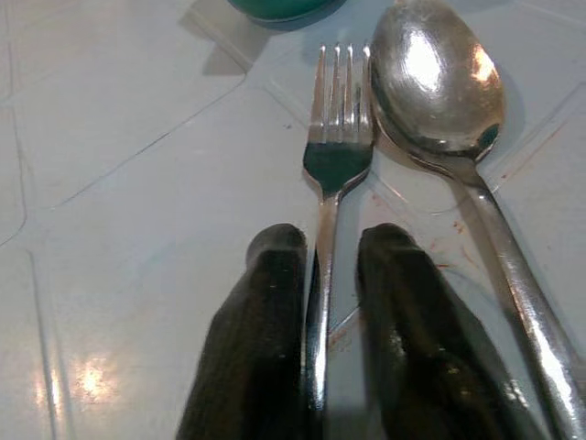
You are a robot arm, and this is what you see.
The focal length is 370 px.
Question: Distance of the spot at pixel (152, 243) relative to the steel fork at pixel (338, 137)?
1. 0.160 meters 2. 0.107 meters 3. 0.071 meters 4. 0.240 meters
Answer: 3

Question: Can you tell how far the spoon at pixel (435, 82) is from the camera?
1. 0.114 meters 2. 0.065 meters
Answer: 1

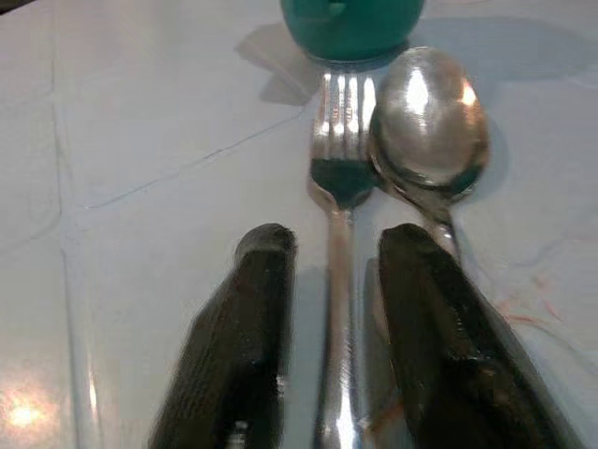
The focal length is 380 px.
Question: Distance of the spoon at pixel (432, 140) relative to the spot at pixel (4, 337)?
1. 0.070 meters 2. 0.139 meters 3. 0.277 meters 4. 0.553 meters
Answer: 2

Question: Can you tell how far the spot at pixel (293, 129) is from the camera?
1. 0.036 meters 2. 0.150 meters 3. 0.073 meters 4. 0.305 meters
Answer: 2

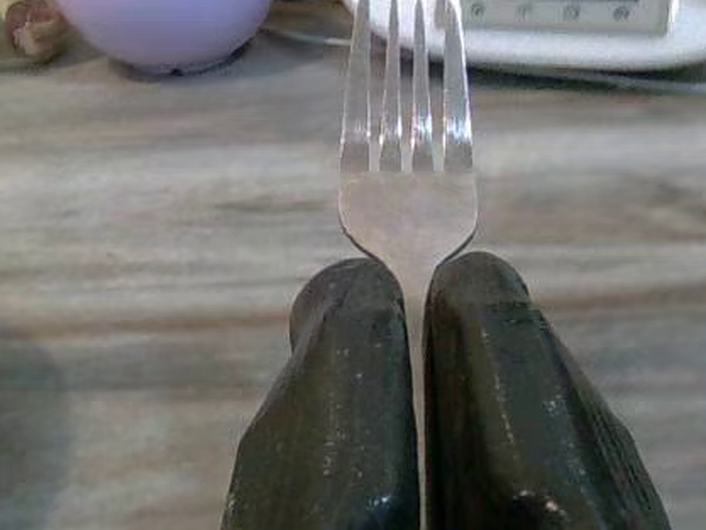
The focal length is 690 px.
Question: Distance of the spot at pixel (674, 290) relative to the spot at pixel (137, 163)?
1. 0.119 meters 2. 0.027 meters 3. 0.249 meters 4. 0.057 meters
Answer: 3

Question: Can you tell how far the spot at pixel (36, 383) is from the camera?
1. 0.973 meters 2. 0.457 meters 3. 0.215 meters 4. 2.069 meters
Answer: 3

